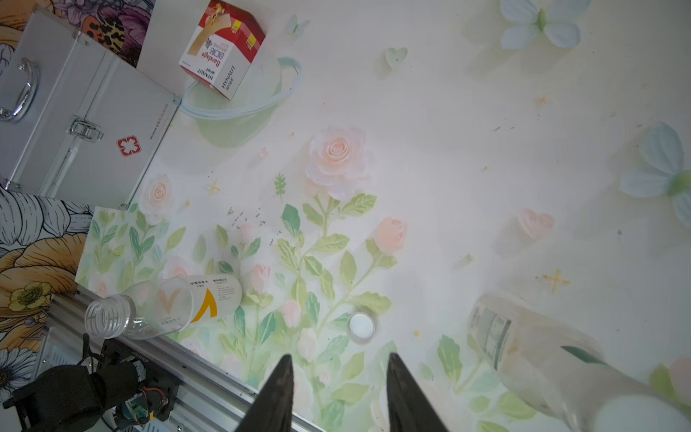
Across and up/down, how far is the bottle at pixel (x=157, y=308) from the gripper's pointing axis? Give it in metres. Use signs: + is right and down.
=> -0.213, 0.117
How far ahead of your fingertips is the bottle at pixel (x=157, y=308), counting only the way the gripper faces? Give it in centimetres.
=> 14.7
